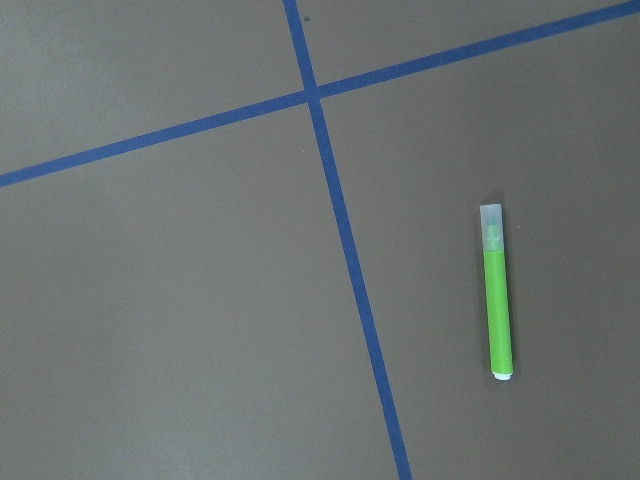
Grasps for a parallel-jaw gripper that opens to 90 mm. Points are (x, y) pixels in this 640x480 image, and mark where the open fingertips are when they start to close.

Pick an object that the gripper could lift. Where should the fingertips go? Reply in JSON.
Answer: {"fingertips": [[470, 293], [519, 290]]}

